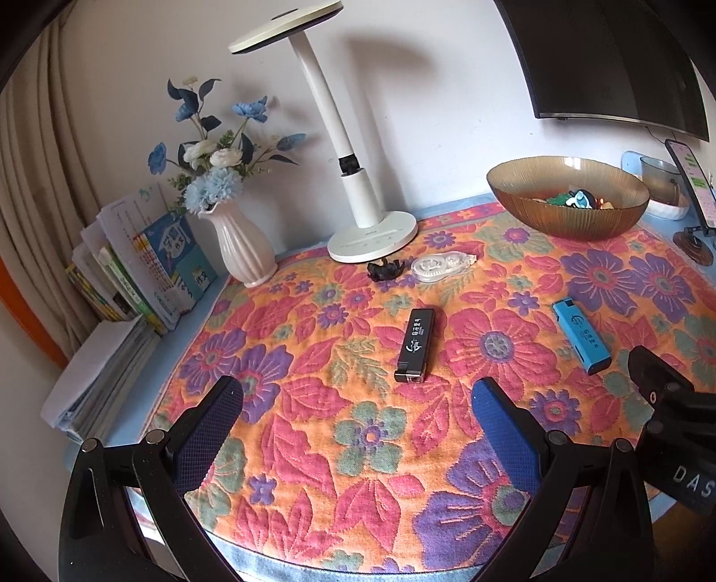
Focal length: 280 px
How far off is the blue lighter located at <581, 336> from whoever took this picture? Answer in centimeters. ~16.6 centimeters
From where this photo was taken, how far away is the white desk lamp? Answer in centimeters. ~45.1 centimeters
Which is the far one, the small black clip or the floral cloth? the small black clip
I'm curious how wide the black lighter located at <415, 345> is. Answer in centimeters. ~2.4 centimeters
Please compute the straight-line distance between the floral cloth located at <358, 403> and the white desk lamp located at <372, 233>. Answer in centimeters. ~30.5 centimeters
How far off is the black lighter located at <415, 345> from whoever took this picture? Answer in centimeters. ~23.2 centimeters
